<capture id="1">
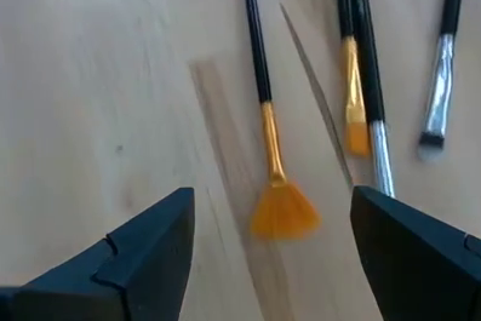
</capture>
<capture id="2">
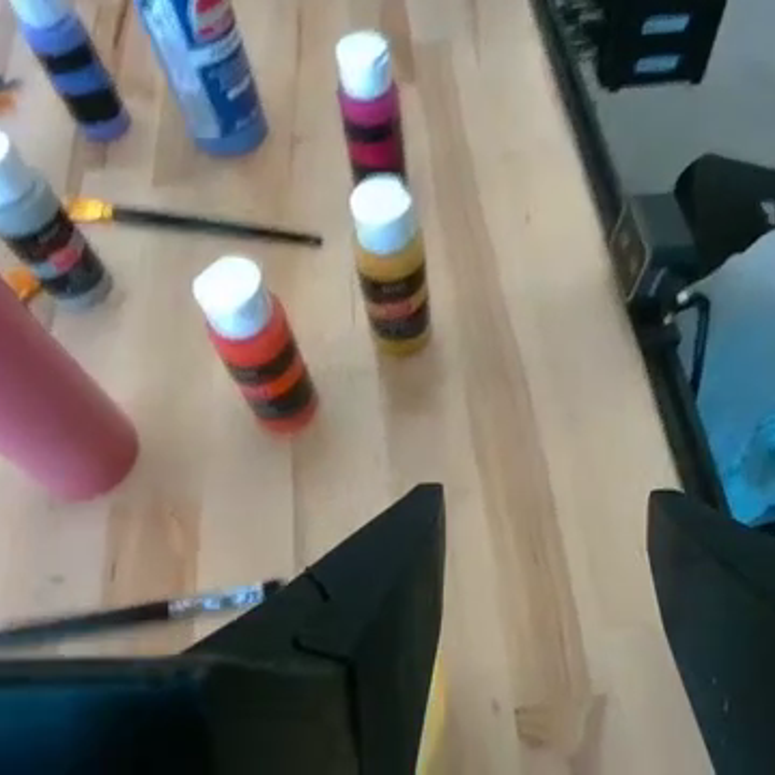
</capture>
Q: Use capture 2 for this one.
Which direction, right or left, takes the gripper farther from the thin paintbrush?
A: Right
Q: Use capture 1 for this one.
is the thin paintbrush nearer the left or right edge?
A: Right
